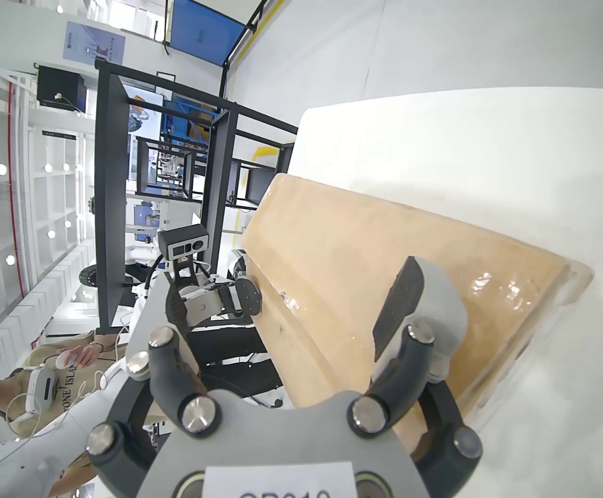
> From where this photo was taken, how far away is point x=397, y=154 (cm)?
Around 34.3 cm
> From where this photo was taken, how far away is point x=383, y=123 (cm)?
Around 36.8 cm
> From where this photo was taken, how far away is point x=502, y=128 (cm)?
Around 22.2 cm
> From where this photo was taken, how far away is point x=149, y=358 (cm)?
Around 7.2 cm
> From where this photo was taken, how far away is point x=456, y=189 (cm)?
Around 26.4 cm
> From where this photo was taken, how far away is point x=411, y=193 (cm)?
Around 32.0 cm
